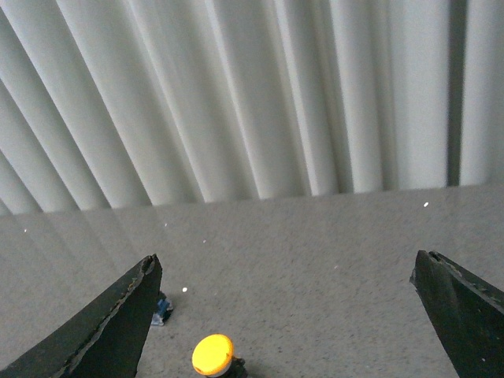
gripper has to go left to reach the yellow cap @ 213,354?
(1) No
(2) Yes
(2)
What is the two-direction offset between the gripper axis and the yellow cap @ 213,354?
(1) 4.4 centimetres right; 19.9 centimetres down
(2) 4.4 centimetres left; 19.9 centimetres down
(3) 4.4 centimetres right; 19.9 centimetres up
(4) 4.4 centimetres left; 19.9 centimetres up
(2)
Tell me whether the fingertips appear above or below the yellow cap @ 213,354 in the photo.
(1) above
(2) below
(1)
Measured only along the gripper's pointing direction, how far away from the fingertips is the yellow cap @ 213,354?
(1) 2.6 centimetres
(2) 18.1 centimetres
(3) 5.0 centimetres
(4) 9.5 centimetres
(4)
